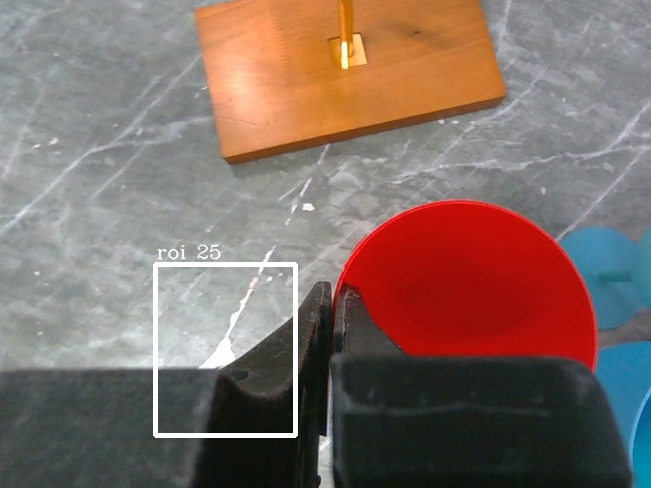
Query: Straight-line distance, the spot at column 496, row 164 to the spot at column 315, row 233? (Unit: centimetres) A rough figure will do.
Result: 15
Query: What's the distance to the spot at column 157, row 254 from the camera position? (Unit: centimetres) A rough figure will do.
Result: 34
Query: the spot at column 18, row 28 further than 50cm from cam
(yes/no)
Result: No
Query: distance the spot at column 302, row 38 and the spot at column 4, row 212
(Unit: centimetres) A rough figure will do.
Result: 26
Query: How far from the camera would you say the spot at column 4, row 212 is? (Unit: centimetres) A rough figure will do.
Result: 35
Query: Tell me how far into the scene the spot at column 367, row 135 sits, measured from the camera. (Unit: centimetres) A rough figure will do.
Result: 34
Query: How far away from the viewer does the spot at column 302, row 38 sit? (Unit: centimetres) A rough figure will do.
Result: 33
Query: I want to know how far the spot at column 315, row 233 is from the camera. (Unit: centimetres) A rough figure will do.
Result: 33
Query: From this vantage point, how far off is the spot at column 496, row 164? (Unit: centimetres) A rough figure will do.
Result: 33
